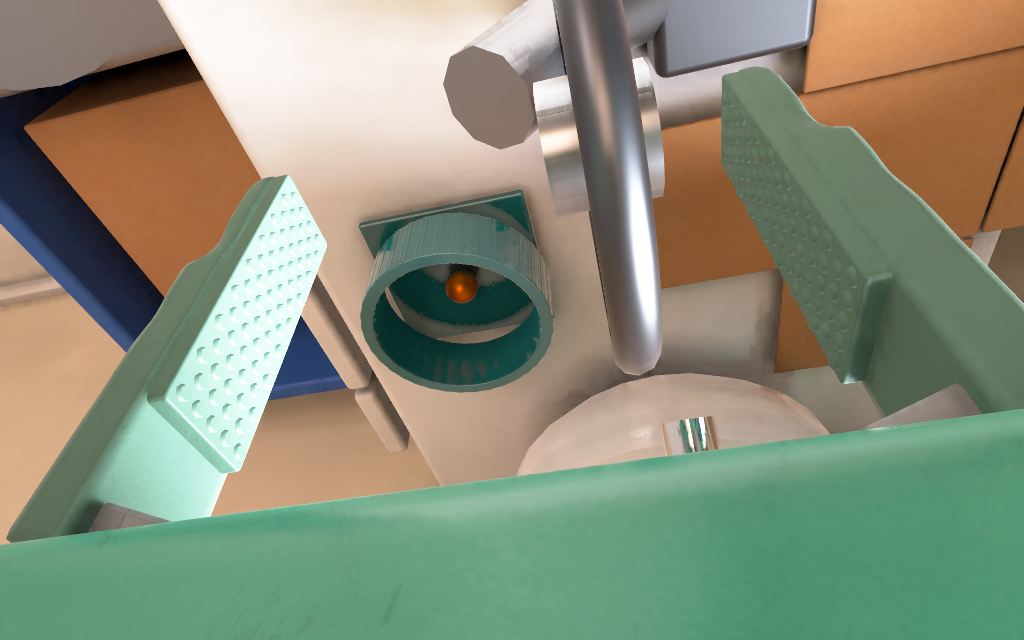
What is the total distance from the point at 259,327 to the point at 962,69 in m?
0.49

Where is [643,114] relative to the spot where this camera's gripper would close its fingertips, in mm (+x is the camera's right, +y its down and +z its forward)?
(50, -39, 74)

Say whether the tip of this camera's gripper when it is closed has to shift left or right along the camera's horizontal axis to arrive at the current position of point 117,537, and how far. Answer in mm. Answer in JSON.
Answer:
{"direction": "left", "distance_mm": 36}

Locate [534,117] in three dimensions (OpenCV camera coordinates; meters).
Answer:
(0.011, -0.102, 0.296)

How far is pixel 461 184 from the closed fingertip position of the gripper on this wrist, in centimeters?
35.2

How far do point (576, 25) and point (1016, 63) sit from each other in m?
0.42

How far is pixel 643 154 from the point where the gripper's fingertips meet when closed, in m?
0.04

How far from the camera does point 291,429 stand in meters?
1.01

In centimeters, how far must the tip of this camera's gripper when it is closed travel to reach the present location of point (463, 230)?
31.6

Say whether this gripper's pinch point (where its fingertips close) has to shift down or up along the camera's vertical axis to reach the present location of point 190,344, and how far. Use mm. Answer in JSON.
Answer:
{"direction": "down", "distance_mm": 41}

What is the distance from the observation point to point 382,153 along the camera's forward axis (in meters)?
0.47

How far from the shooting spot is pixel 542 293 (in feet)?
1.51

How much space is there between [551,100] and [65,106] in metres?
0.79

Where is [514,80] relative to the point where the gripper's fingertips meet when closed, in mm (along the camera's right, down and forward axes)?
(3, -80, 146)

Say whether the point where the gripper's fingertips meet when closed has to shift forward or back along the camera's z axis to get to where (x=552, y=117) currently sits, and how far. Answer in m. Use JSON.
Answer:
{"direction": "forward", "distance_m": 0.079}

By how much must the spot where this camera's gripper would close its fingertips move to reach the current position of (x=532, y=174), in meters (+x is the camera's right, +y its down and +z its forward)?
(0.019, -0.082, 0.336)

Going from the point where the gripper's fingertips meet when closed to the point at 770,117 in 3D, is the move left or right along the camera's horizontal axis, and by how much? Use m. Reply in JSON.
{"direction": "right", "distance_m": 0.050}

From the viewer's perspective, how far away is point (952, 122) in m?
0.43

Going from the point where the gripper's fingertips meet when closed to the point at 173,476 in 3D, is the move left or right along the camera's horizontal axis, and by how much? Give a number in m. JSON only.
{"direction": "left", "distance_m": 0.052}

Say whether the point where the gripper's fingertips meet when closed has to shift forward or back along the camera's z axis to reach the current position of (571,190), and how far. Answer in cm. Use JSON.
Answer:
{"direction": "forward", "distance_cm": 8.9}
